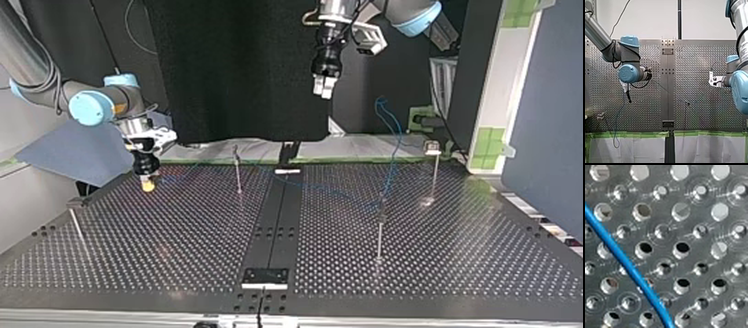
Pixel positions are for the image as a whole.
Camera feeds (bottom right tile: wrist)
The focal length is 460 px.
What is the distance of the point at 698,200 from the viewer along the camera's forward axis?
23.5 centimetres

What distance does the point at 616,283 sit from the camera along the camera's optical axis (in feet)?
0.825

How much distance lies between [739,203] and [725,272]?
0.120 feet

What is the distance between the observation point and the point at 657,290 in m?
0.249

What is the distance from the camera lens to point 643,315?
0.835 ft

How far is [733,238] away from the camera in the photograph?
0.781 ft

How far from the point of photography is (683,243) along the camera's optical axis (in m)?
0.243

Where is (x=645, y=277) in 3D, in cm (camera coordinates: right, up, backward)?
(-1.2, -1.6, -24.8)

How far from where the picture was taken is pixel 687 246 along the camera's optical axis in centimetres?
24.2

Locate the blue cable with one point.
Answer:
(590, 217)

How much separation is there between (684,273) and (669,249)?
1.6 centimetres

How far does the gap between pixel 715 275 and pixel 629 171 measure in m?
0.069

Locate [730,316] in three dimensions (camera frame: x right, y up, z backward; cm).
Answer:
(3.5, -3.8, -24.9)

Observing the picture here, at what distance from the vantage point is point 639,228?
24.1 cm
